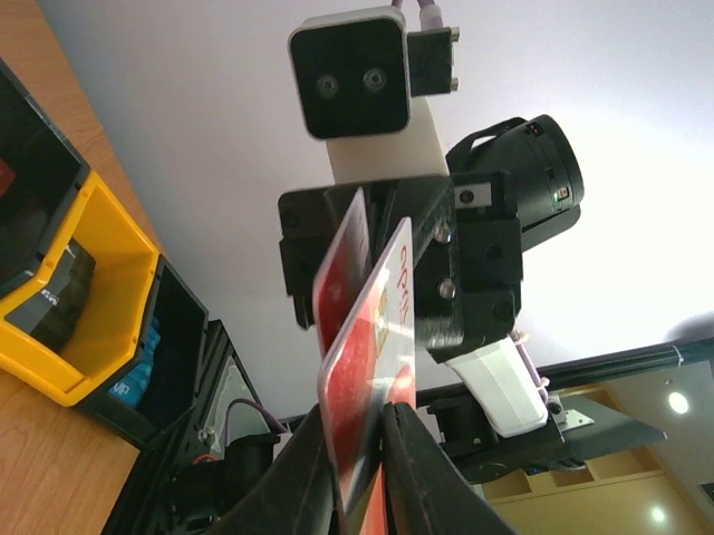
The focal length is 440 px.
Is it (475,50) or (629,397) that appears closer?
(475,50)

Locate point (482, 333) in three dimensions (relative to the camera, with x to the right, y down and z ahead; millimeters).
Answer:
(53, 27, 179)

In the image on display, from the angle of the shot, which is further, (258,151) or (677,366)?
(677,366)

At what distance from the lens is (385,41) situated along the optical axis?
0.151 m

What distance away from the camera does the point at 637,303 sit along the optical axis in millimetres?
784

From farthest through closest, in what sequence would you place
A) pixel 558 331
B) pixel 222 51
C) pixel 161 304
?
pixel 558 331 → pixel 222 51 → pixel 161 304

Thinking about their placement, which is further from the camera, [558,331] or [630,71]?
[558,331]

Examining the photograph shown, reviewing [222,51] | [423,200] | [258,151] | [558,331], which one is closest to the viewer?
[423,200]

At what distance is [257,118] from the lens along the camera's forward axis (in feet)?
2.078

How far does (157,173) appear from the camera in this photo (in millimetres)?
661

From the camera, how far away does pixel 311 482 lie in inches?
2.47

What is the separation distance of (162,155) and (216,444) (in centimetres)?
44.7

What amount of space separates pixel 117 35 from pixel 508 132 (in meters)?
0.569

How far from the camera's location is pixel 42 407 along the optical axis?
38.9 cm

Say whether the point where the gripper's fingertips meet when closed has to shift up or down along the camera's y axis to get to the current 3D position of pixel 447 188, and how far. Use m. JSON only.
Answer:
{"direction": "up", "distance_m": 0.064}

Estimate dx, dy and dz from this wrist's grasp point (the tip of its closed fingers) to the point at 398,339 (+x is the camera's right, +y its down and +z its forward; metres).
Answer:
(0.010, -0.018, 0.011)

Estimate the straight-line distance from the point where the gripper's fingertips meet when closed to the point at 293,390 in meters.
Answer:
0.826

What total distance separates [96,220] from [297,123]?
31.1cm

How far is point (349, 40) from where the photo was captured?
5.99 inches

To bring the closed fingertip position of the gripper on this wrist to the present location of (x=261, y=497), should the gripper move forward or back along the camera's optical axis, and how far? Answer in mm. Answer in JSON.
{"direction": "back", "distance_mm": 37}

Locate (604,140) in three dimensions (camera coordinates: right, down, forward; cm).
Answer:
(37.1, -18.9, 64.0)

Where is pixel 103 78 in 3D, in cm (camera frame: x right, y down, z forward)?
(-34.6, -26.4, 59.8)

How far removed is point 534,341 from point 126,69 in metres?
0.805

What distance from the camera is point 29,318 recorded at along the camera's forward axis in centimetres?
38.1

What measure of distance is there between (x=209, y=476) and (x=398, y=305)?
50.7 cm

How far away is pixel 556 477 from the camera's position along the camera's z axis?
3114mm

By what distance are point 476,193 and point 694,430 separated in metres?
3.716
